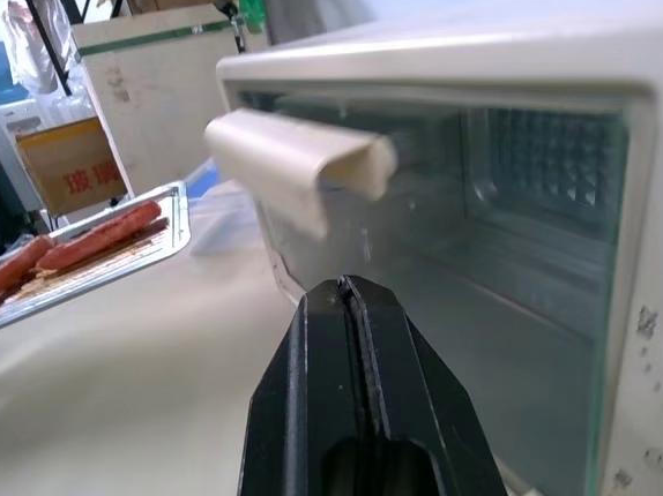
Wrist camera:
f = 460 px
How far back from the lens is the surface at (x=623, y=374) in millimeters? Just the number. 129
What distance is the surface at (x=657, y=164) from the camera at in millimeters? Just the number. 103
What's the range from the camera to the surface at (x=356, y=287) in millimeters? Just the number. 83
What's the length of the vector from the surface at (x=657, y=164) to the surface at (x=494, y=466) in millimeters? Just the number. 83
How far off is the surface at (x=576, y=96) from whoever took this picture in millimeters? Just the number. 107
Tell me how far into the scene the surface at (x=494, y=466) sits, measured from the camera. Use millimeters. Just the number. 58
